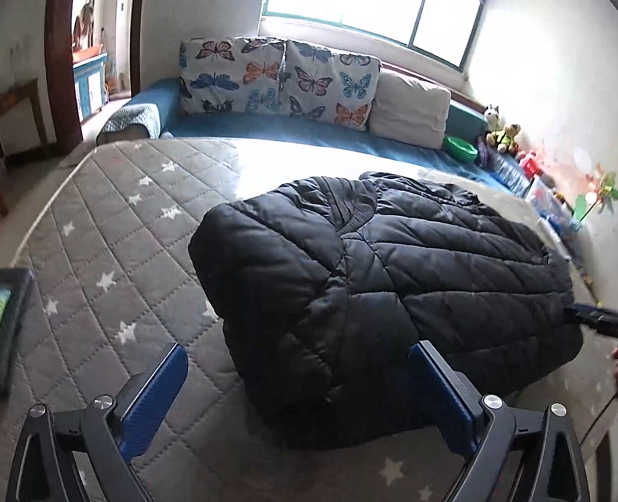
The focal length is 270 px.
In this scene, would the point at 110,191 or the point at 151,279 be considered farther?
the point at 110,191

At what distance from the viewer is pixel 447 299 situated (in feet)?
0.615

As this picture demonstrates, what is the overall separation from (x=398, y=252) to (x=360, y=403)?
0.376 ft

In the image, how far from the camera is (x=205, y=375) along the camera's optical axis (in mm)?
220

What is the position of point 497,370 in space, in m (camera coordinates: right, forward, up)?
(0.158, 0.171, -0.096)

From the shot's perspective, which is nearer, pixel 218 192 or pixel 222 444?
pixel 222 444

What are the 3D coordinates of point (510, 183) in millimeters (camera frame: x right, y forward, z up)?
(1558, 1654, 534)

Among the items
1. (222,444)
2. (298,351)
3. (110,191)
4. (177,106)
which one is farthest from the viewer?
(177,106)

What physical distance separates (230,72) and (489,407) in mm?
1704

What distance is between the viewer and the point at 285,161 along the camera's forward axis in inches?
19.22

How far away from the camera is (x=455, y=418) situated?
0.067 meters

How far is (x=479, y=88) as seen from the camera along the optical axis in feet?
6.670

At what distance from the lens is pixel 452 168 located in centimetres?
160.1

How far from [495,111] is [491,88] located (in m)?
0.344

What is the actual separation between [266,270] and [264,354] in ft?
0.163

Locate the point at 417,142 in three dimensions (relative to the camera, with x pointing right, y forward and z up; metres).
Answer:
(0.773, 1.738, 0.771)

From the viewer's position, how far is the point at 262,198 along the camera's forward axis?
201 mm

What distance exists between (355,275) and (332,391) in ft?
0.249

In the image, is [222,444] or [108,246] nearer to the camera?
[222,444]

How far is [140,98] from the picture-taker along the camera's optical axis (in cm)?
99.7

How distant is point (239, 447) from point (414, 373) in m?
0.173

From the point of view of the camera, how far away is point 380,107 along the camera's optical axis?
1593mm

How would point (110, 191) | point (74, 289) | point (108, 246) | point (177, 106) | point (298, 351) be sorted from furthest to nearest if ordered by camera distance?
point (177, 106) → point (110, 191) → point (108, 246) → point (74, 289) → point (298, 351)
